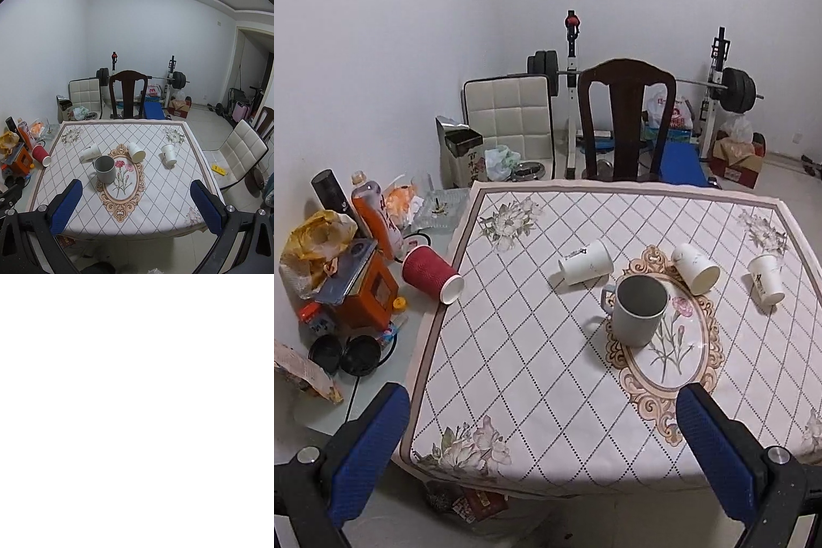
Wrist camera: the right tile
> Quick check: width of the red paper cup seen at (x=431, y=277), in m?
Just about 0.074 m.
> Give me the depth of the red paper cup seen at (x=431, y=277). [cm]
Roughly 58.8 cm.
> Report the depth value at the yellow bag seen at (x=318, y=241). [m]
About 0.539 m.
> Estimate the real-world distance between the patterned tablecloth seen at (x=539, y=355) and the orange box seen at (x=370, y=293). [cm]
That's roughly 32.6 cm.
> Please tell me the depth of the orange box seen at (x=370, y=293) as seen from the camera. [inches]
About 21.5 in.
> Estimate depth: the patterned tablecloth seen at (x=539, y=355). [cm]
Depth: 54.6 cm.
